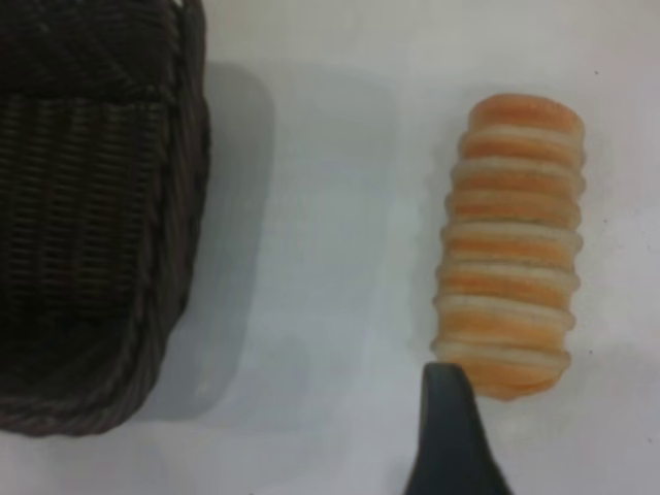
If you measured straight from the spot at (567, 152) to the bread at (514, 242) with a ruler, what would you get? -> about 5.2 cm
Looking at this photo, is the bread at (514, 242) or the basket at (93, 206) farther from where the picture was taken? -> the basket
What distance separates the spot at (535, 414) from the camera? -> about 30.1 cm
